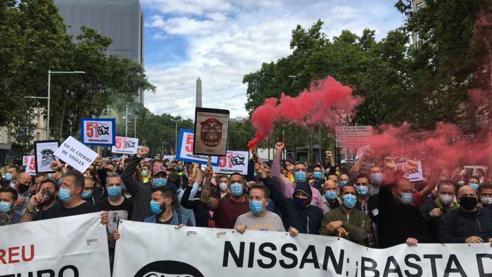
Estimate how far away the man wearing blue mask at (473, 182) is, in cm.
762.9
